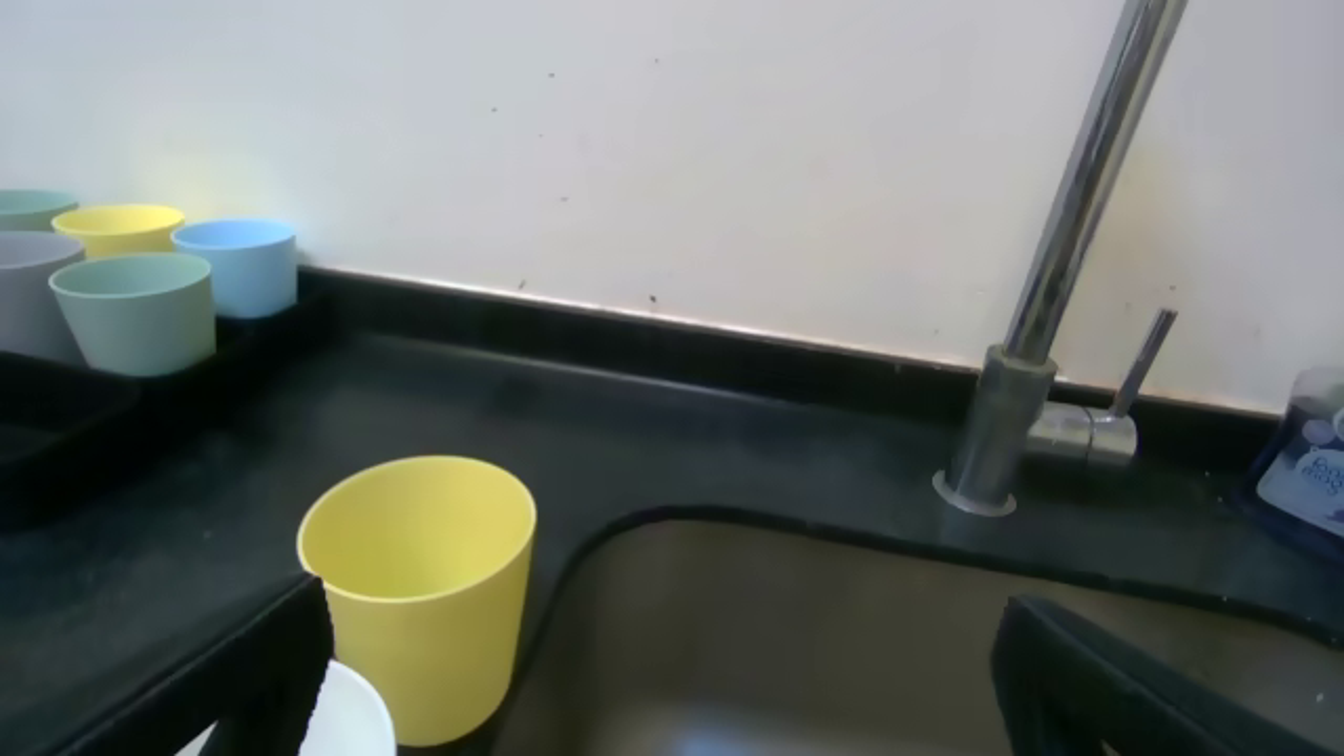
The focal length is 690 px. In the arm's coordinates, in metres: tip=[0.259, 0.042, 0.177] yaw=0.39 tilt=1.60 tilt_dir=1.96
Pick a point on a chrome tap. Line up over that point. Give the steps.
Chrome tap: at (1061, 274)
Going straight down, the gripper lands: below the image
Gap right in the image ≈ 0.202 m
Gap up in the image ≈ 0.270 m
Image right, in the arm's axes = (cos(yaw), sin(yaw)) = (cos(0.39), sin(0.39)) = (0.925, 0.380)
Image up, in the arm's axes = (-sin(yaw), cos(yaw)) = (-0.380, 0.925)
Move = gap right × image right + gap up × image up = 0.202 × (0.925, 0.380) + 0.270 × (-0.380, 0.925) = (0.084, 0.327) m
New position = tip + move = (0.259, 0.042) + (0.084, 0.327) = (0.343, 0.369) m
Distance to move = √(0.084² + 0.327²) = 0.338 m
Lined up to begin with (within 0.02 m)? 0.338 ≥ 0.02, so no
